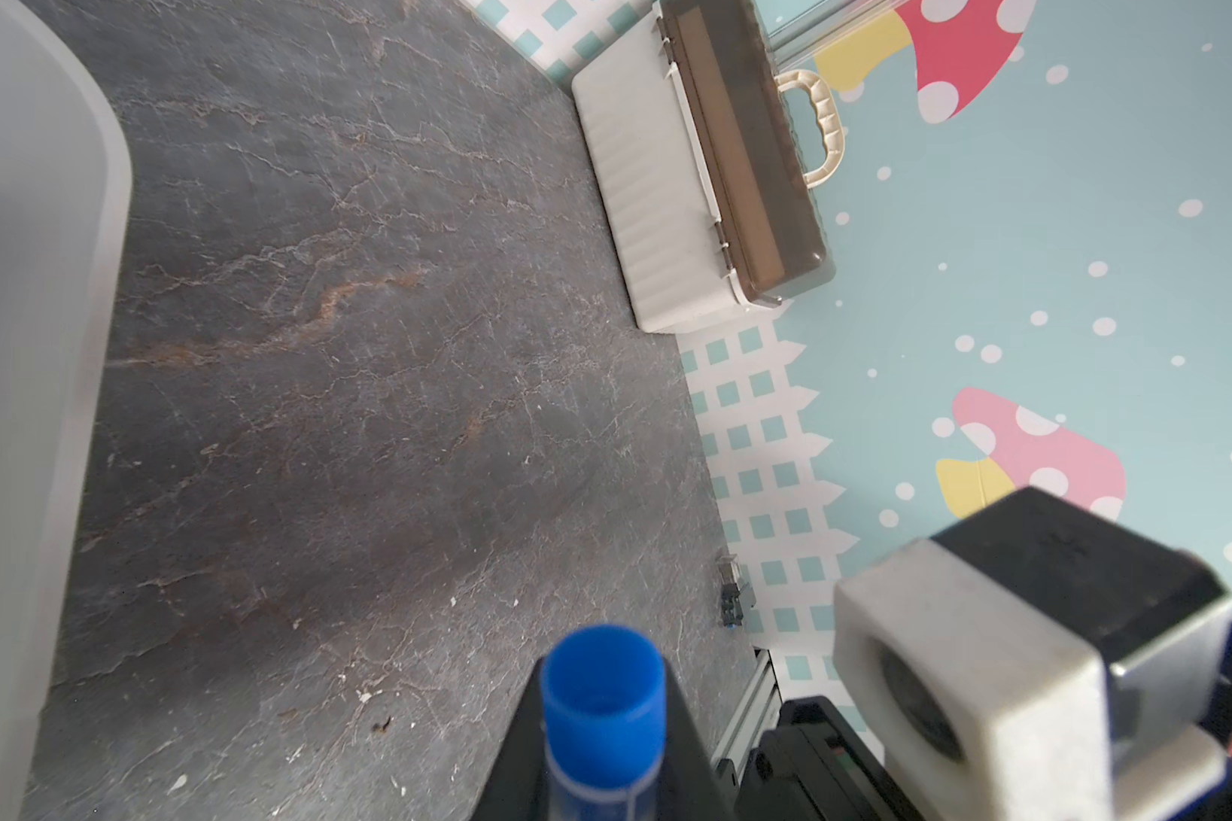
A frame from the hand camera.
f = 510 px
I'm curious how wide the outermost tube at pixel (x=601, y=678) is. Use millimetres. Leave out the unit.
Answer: 16
